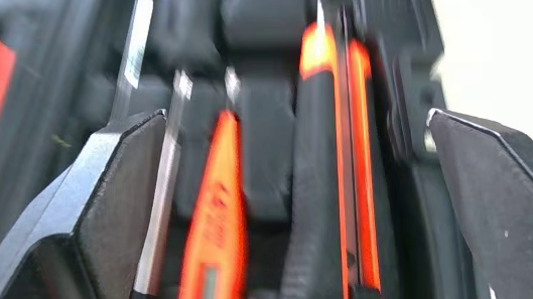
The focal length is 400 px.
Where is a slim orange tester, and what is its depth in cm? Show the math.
Location: (212, 232)
Opposite edges: (193, 216), (245, 222)
Apparent size = √((245 − 193)² + (222 − 216)²) = 52 px
Real size ≈ 1.7 cm
Depth = focal length × real size ÷ apparent size = 400 × 1.7 ÷ 52 = 13.1 cm
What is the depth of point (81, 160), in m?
0.071
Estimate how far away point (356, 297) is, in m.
0.115
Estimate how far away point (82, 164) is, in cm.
7.0
